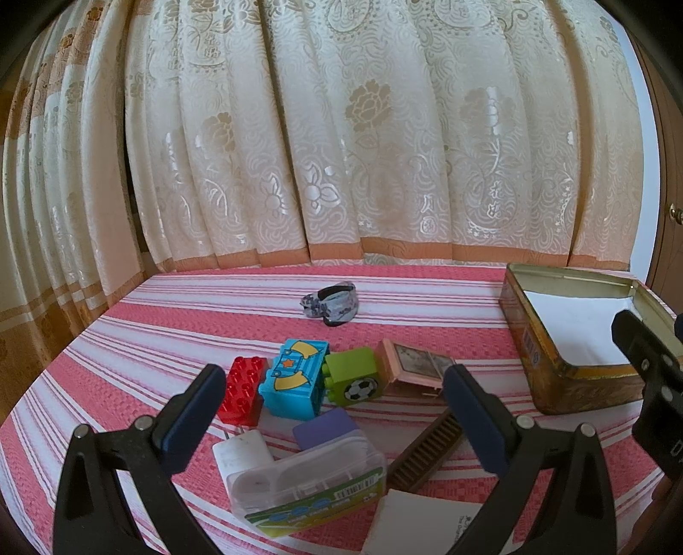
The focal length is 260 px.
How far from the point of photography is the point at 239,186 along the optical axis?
0.406 metres

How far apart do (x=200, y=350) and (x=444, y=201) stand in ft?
1.299

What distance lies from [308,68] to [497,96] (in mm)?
286

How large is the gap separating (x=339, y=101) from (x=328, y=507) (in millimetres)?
485

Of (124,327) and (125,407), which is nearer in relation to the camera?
(125,407)

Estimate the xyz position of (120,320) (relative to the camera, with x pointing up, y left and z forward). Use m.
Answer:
(-0.050, 0.372, 0.340)

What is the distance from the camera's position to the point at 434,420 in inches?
6.17

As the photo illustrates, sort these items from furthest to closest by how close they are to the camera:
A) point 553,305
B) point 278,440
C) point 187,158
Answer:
point 187,158 → point 553,305 → point 278,440

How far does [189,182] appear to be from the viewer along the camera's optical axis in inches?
15.80

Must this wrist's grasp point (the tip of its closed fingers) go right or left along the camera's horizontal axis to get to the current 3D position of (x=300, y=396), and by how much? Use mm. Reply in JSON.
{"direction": "left", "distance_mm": 23}

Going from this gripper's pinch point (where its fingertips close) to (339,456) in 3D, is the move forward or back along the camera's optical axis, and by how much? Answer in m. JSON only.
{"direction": "back", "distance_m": 0.025}

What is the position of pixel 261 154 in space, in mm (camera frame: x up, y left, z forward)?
(213, 113, 354)

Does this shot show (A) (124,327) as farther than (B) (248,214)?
No

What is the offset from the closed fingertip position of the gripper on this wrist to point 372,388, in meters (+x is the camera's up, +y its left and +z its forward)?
(-0.039, -0.030, 0.060)

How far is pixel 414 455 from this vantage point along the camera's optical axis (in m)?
0.134

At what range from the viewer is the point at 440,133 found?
1.013 feet

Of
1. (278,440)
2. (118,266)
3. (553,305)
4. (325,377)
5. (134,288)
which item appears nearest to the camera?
(278,440)

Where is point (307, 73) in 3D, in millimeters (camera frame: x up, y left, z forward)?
(315, 38, 278)

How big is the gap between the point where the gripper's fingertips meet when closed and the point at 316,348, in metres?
0.085

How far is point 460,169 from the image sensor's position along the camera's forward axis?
34.6cm

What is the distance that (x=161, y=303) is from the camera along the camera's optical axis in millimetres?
382

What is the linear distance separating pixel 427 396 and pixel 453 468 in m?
0.069

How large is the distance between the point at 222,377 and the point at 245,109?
1.298 feet

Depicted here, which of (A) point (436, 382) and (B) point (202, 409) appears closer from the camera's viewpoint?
(B) point (202, 409)

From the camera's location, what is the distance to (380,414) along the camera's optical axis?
0.183 m

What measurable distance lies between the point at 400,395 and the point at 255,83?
448 mm

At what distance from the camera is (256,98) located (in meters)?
0.305
